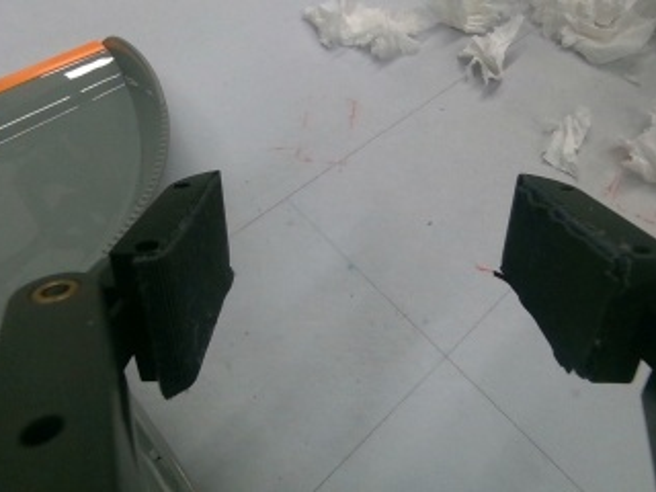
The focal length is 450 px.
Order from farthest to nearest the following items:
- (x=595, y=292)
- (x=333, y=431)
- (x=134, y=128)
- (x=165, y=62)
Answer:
(x=165, y=62), (x=134, y=128), (x=333, y=431), (x=595, y=292)

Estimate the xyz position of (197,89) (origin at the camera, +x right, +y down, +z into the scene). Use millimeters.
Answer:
(-66, -80, 227)

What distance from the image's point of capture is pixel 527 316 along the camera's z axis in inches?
6.77

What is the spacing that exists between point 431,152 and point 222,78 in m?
0.114

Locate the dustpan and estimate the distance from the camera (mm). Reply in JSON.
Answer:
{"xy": [9, 206], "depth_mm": 188}

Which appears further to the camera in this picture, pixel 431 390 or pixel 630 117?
pixel 630 117

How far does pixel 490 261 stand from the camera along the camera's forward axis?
0.183 metres

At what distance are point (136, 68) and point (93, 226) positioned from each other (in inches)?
3.07

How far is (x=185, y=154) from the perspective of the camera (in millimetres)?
206

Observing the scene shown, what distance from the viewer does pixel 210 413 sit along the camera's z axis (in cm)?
15.2

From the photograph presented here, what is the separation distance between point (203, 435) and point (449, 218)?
5.07 inches

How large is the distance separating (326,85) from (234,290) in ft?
0.396

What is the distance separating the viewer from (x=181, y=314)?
0.081m

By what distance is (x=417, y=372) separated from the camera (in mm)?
161

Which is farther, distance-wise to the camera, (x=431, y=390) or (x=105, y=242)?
(x=105, y=242)

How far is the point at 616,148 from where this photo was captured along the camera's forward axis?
215 millimetres

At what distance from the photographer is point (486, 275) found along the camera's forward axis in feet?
0.592

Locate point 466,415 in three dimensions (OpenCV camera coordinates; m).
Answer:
(0.048, 0.059, 0.154)
